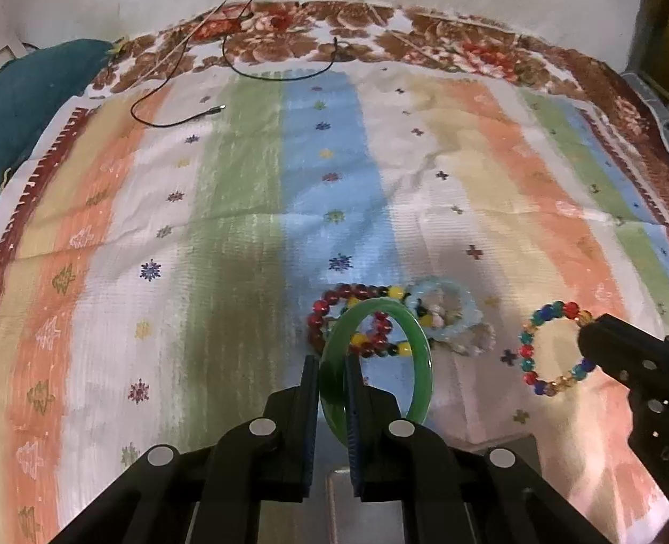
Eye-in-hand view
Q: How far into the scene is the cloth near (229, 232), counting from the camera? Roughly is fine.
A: 32cm.
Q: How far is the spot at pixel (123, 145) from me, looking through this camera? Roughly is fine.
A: 41cm.
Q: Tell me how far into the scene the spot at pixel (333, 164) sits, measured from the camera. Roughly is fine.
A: 39cm.
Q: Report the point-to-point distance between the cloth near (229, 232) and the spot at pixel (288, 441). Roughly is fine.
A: 28cm.
